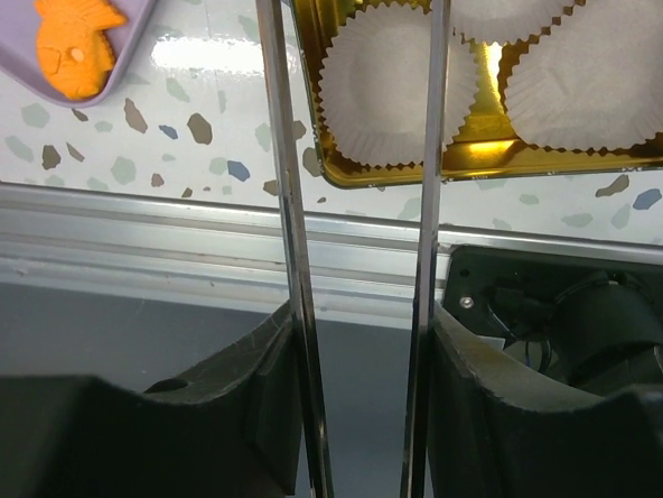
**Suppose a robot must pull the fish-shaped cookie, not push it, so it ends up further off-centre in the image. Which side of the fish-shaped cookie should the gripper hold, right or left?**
left

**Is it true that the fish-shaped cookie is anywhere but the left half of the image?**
no

